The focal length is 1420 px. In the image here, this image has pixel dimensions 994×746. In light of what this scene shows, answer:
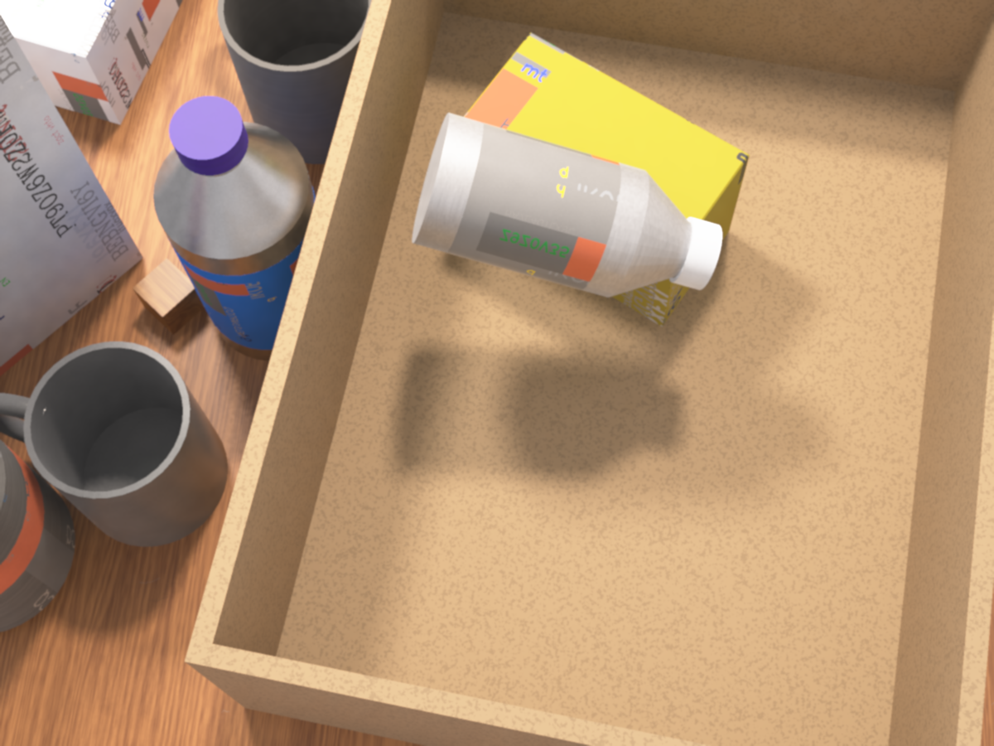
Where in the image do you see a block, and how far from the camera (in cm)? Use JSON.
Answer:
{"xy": [169, 296], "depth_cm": 71.0}

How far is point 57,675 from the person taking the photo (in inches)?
26.17

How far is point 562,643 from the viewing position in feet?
2.167

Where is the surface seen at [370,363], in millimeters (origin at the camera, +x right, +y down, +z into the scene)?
(-64, -5, 715)

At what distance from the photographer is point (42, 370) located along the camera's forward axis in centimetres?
72.2

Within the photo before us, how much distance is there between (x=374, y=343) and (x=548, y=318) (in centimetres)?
8.9

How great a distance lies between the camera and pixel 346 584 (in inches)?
26.53

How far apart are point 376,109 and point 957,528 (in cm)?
32.0

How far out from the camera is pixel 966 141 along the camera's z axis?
71.0 centimetres

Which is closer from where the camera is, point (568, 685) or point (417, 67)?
point (568, 685)

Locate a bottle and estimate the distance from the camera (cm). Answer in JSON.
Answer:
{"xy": [557, 214], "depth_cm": 59.2}

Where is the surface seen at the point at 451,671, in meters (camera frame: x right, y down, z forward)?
(-0.021, 0.138, 0.657)

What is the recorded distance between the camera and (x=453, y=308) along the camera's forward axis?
0.725m

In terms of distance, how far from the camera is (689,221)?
62.7 cm

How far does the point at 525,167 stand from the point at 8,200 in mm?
232

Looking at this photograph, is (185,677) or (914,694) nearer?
(914,694)

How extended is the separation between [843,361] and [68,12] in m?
0.431

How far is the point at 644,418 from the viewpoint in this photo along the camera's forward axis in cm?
70.0

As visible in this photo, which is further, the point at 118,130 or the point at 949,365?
the point at 118,130
